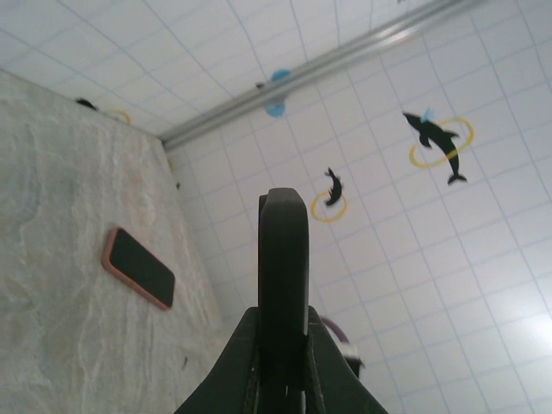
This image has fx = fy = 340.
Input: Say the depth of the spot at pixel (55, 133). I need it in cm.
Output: Approx. 46.2 centimeters
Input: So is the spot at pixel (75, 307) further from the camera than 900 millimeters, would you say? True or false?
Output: False
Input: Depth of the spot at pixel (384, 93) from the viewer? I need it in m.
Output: Approx. 0.730 meters
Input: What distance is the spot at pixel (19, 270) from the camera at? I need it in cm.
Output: Approx. 34.0 centimeters
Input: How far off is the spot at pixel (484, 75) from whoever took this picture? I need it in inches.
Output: Approx. 27.1 inches
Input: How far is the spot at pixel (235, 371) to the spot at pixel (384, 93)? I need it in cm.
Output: Approx. 76.4 centimeters
